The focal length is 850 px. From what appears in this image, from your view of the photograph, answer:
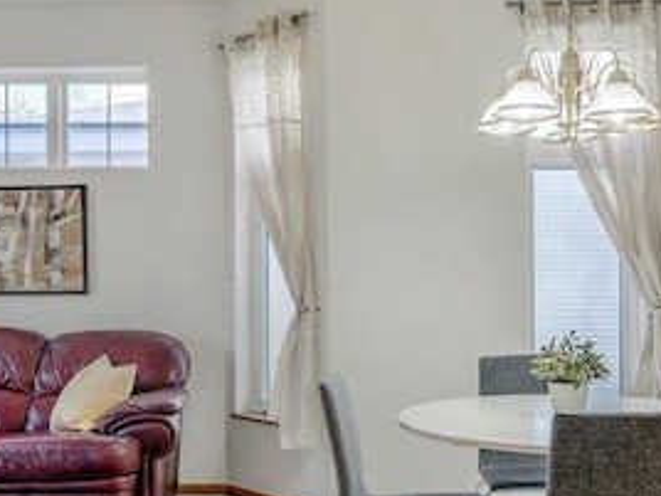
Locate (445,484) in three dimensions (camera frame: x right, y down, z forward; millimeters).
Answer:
(552, 1139, 3977)

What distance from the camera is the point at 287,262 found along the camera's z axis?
429cm

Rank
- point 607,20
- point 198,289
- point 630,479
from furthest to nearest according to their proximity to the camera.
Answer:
point 198,289 → point 607,20 → point 630,479

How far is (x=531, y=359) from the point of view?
322 cm

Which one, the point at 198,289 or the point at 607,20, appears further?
the point at 198,289

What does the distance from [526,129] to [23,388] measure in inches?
123

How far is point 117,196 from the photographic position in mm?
4928

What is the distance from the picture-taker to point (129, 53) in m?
4.97

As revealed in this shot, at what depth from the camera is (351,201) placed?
4.12 metres

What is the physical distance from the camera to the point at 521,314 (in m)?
4.05

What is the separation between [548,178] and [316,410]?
1.61 m

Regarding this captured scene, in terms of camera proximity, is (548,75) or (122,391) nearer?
(548,75)

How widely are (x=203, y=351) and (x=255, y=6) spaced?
6.22 feet

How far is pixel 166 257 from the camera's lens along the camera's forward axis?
4.88 m

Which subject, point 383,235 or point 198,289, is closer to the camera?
point 383,235

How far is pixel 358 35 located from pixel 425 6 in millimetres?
350

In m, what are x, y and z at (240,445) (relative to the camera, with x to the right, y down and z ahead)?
(-0.50, 1.10, 4.65)

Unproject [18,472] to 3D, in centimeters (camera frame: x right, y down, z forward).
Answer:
(-139, 100, 376)

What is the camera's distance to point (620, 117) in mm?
2497

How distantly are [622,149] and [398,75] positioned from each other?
112 centimetres

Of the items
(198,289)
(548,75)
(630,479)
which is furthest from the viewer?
(198,289)

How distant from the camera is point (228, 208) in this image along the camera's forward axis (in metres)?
4.84

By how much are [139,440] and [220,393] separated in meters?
0.93
